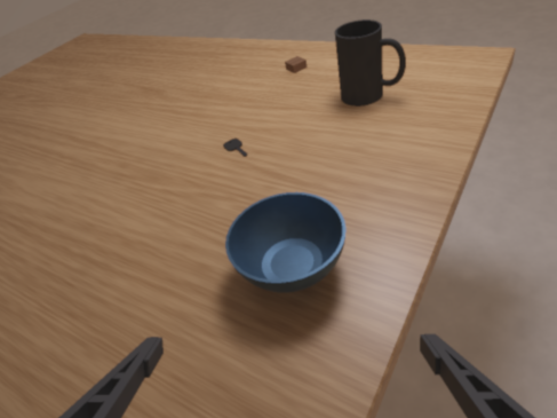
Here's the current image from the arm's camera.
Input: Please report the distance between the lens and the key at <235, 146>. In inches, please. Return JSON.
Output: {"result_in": 24.2}
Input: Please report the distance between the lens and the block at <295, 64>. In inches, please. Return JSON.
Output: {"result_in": 29.7}
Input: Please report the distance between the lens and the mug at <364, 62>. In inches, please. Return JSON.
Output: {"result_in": 23.1}
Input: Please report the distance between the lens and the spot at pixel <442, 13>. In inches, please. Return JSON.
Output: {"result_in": 97.6}
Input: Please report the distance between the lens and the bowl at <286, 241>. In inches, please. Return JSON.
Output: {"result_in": 17.7}
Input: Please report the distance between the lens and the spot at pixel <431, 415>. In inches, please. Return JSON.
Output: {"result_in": 35.1}
